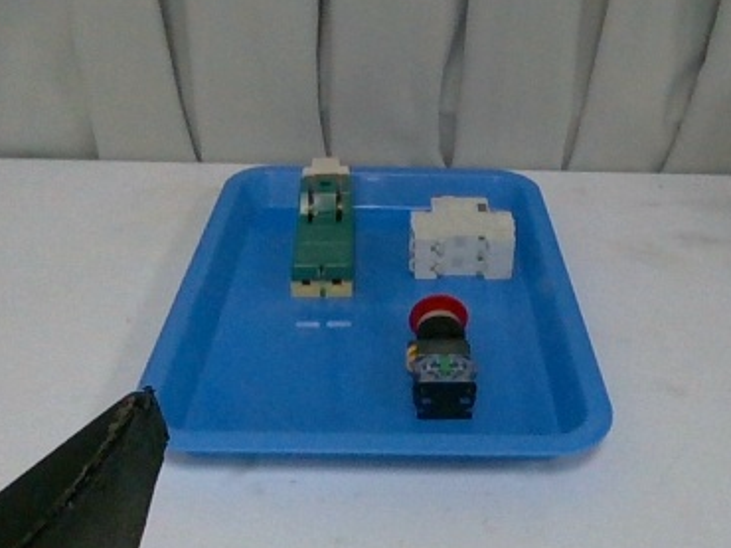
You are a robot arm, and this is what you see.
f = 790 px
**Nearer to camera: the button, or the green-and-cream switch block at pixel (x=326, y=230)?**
The button.

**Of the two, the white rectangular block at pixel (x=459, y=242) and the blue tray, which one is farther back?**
The white rectangular block.

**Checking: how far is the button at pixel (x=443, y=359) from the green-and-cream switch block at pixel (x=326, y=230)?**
6.7 inches.

